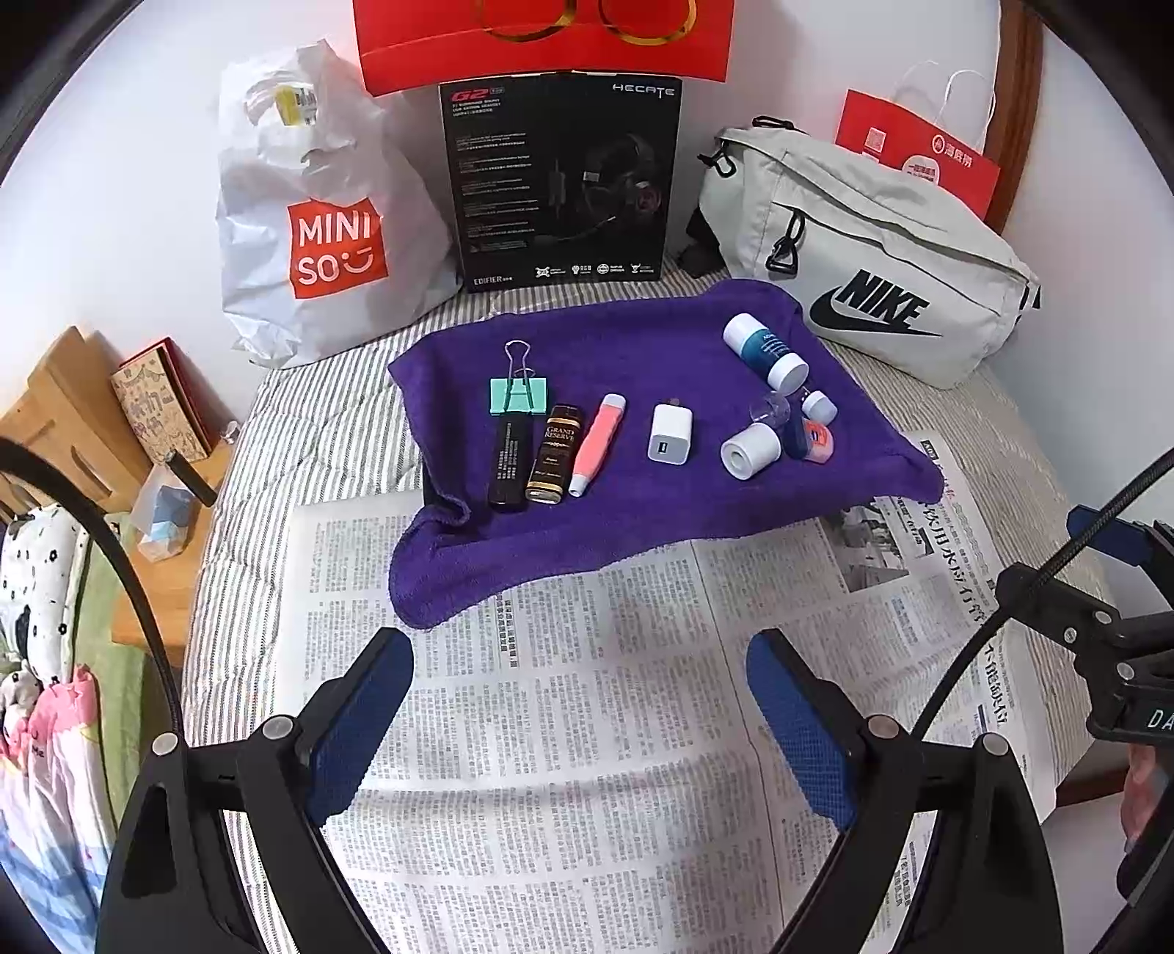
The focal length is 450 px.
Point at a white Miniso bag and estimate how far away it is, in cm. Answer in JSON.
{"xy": [316, 221], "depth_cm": 25.8}
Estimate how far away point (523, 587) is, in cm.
25.9
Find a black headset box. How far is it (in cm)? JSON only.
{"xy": [562, 177], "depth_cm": 33.1}
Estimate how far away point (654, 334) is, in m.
0.368
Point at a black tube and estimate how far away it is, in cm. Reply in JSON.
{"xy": [508, 463], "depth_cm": 28.9}
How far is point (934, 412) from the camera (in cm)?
34.7
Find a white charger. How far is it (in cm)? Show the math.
Pixel: (670, 445)
Opposite edges: (666, 463), (675, 405)
Span in pixels = √((675 − 666)² + (463 − 405)²) = 59 px
Real span ≈ 4.0 cm
Distance from the camera = focal length × real span / span in pixels = 450 × 4.0 / 59 = 30.5 cm
